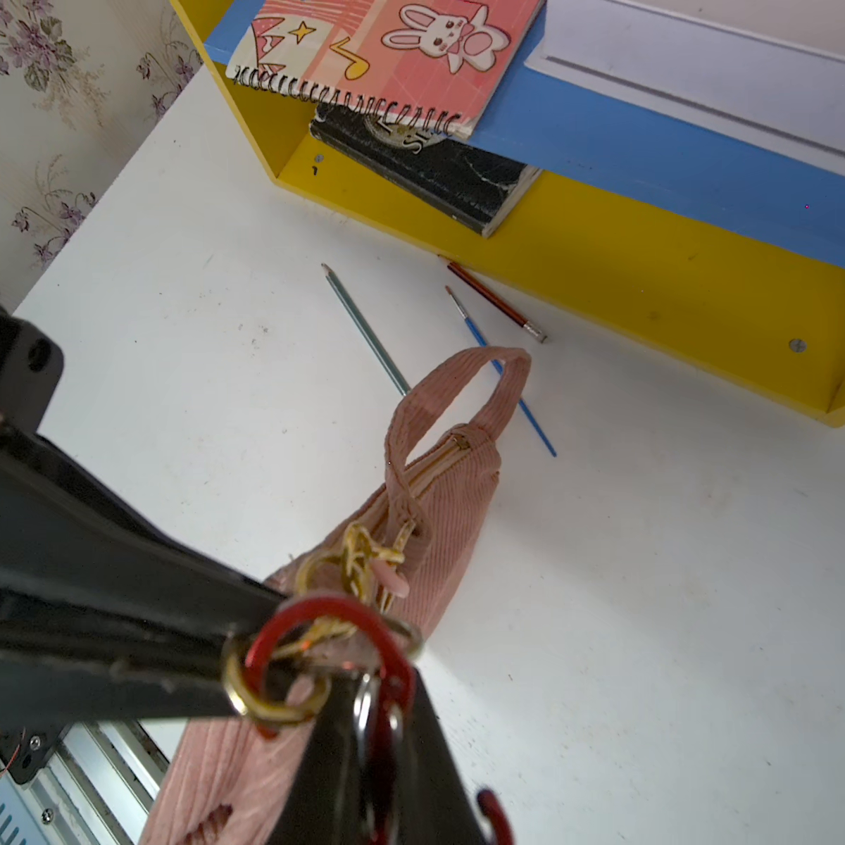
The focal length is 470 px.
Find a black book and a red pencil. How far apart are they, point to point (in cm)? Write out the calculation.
Black book: pixel (472, 183), depth: about 40.1 cm
Red pencil: pixel (462, 274), depth: about 40.5 cm
Difference in the image plane: about 7.1 cm
Depth difference = 40.5 - 40.1 = 0.4 cm
Total distance = sqrt(difference in the image plane^2 + depth difference^2) = sqrt(7.1^2 + 0.4^2) = 7.1 cm
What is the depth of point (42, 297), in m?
0.537
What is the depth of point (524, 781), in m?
0.305
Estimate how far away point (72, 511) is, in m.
0.066
